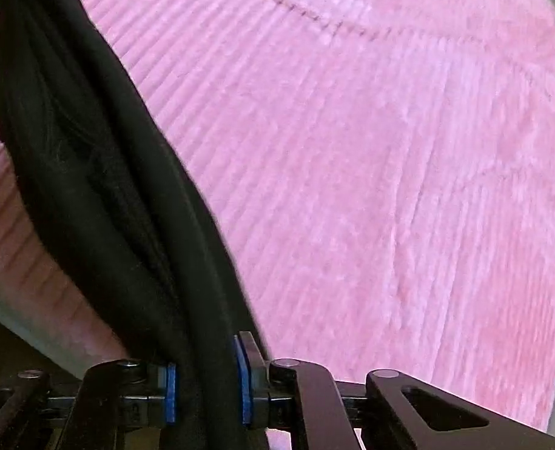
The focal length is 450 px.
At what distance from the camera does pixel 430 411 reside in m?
0.084

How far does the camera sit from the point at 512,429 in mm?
69

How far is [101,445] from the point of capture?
0.062m

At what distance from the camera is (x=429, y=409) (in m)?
0.085

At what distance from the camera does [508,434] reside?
67 mm

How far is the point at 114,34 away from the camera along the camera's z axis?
43.3 cm
